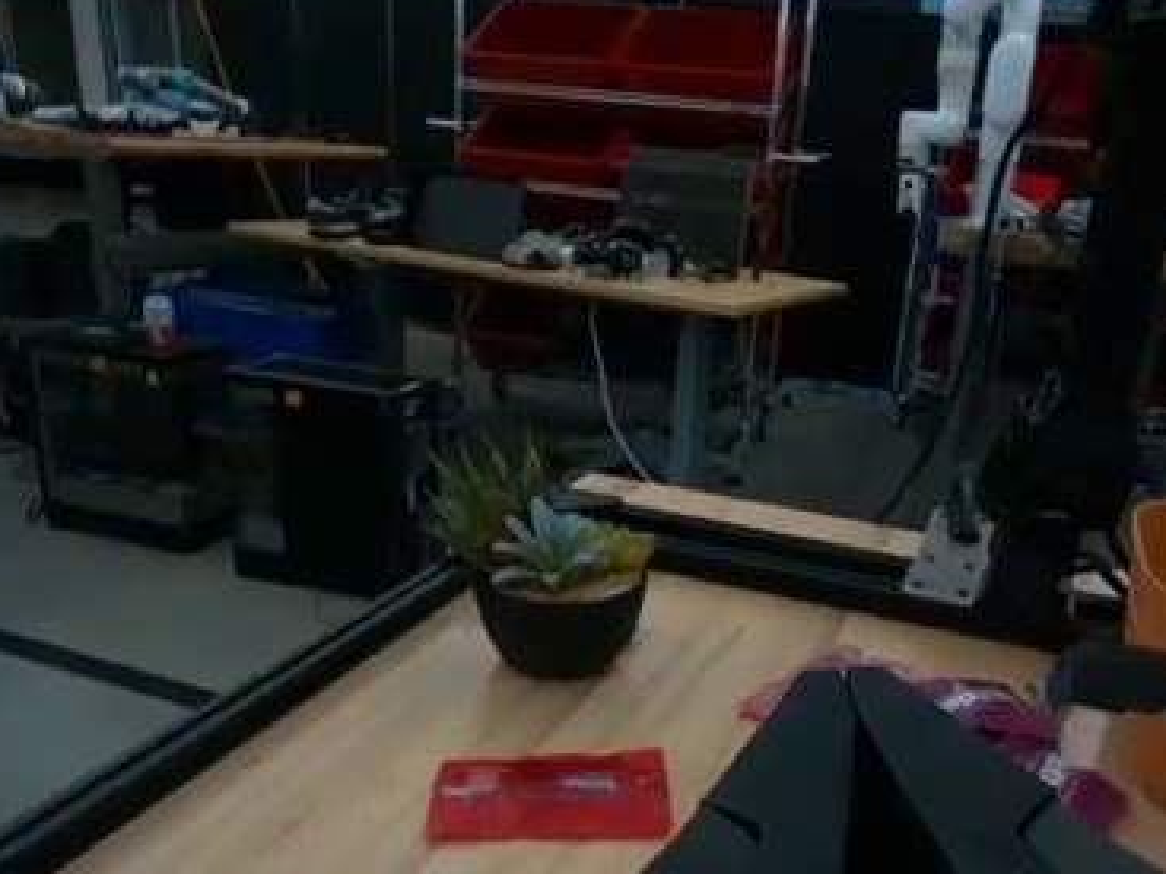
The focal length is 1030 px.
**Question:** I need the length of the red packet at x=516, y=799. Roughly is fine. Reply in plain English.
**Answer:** I'd say 11 cm.

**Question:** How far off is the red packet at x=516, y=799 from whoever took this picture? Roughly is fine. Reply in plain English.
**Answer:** I'd estimate 48 cm.

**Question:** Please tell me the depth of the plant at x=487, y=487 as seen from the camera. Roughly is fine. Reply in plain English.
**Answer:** I'd estimate 58 cm.

